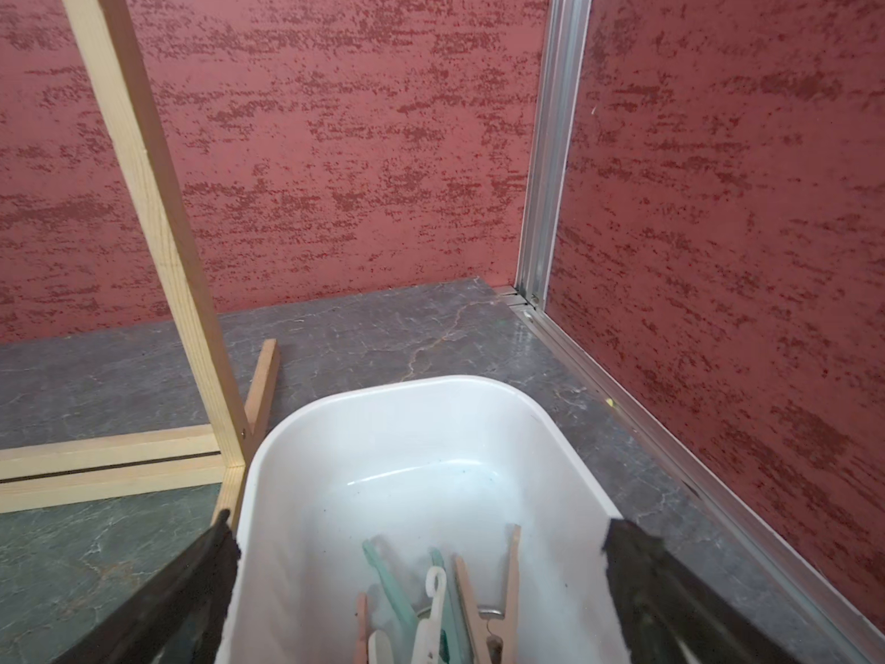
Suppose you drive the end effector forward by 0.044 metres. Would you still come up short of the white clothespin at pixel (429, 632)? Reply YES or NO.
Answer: NO
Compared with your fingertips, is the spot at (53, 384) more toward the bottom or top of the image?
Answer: top
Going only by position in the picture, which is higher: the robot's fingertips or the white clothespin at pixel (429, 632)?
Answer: the robot's fingertips
